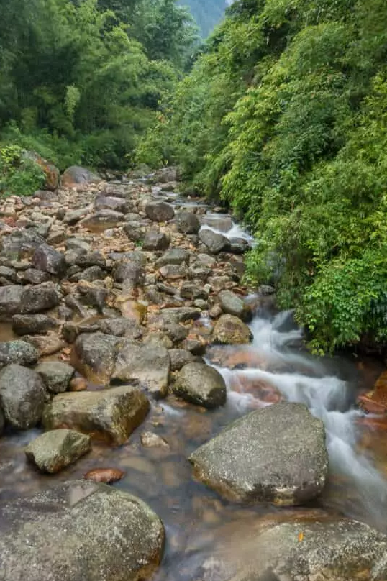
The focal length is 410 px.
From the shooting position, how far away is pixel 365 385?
4.91 m

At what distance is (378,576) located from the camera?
268cm

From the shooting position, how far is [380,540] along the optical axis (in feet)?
9.38

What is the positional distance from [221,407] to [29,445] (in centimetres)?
200

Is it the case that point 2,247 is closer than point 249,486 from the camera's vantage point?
No

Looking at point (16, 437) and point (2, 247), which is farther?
point (2, 247)

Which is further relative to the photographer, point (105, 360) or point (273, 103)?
point (273, 103)

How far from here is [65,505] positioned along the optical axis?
113 inches

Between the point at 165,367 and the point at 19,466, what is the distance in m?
1.81

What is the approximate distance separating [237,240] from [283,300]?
442 centimetres

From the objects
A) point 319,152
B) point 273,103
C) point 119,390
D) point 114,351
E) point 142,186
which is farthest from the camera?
point 142,186

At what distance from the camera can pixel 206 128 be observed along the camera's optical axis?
14.4m

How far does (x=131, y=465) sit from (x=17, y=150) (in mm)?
14180

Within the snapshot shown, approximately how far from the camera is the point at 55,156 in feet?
56.9

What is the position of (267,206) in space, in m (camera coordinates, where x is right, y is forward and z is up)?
(1.34, 7.36, 1.54)

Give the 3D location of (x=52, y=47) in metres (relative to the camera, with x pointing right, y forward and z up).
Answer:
(-6.28, 17.46, 10.87)

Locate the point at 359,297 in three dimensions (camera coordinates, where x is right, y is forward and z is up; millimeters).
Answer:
(1742, 4365, -65)

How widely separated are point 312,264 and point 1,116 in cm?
1698

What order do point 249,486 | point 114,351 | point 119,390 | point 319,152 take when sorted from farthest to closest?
point 319,152 > point 114,351 > point 119,390 > point 249,486

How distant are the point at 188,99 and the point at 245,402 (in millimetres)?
16280

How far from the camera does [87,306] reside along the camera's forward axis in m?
6.35

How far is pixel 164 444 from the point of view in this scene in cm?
399

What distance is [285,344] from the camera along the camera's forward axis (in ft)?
19.2
